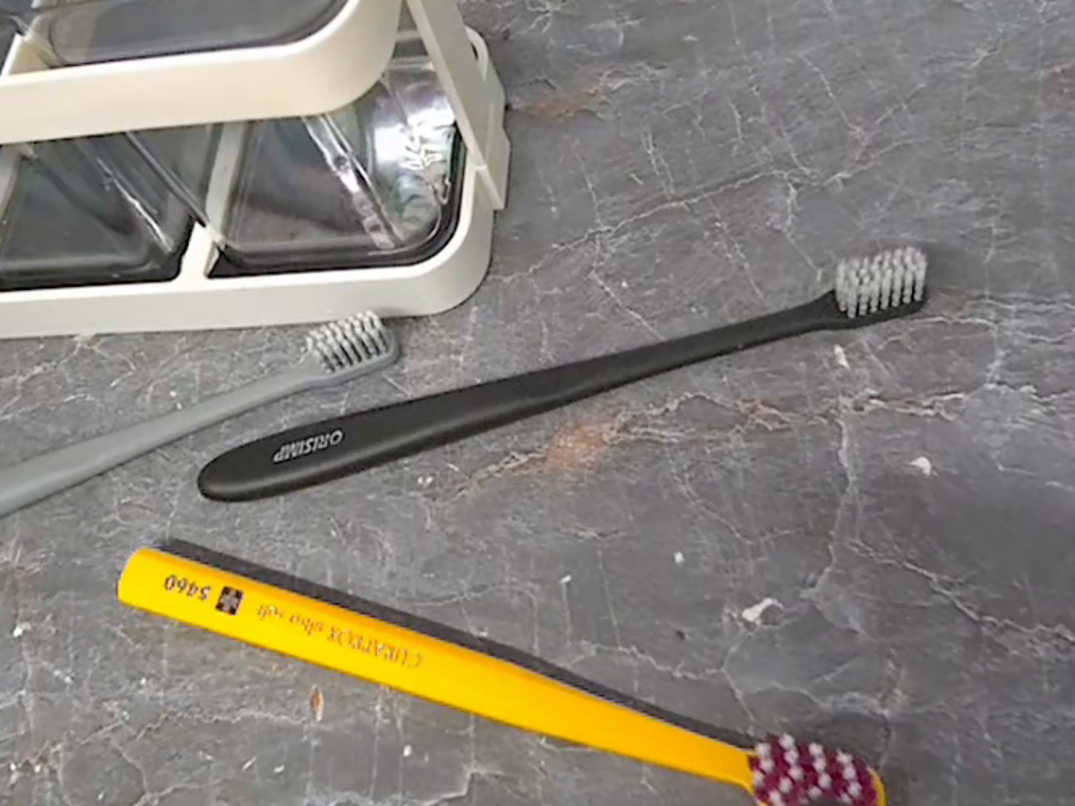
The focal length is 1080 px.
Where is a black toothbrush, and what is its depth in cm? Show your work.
Position in the image: (879, 287)
Edges: (199, 483), (926, 272)
Apparent span = √((926 - 199)² + (483 - 272)²) = 757 px
Actual span ≈ 18.5 cm
Depth = focal length · actual span / apparent span = 1080 · 18.5 / 757 = 26.4 cm
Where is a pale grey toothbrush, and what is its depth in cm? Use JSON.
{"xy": [352, 348], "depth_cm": 28.3}
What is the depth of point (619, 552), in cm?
24.9
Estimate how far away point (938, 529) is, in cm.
23.3
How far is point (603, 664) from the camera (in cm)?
23.8
